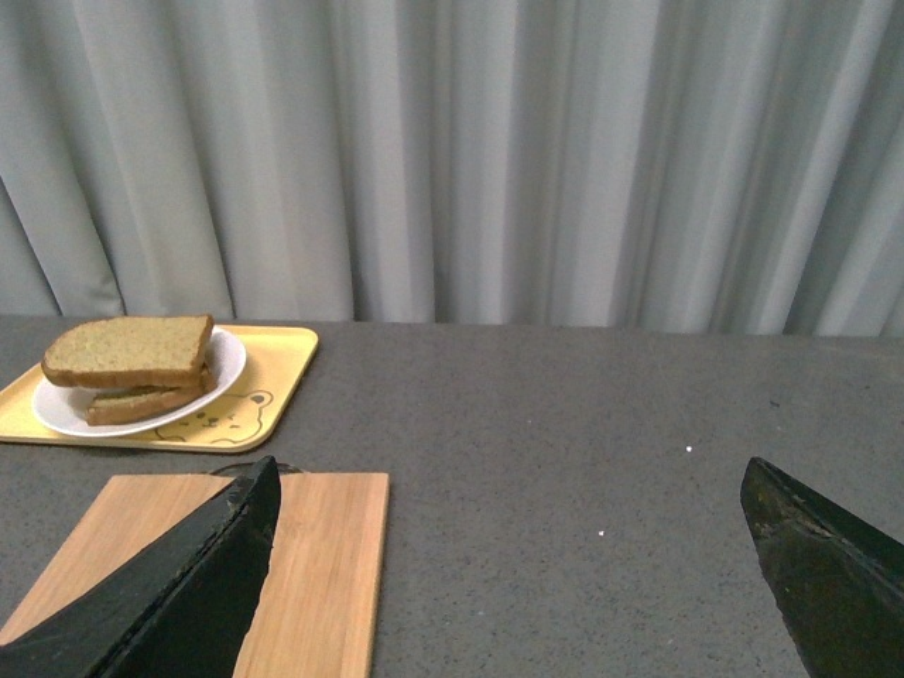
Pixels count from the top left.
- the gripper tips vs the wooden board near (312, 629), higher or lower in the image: higher
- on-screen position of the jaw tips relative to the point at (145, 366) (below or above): below
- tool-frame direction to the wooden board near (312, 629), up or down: down
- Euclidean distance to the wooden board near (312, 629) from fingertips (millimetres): 311
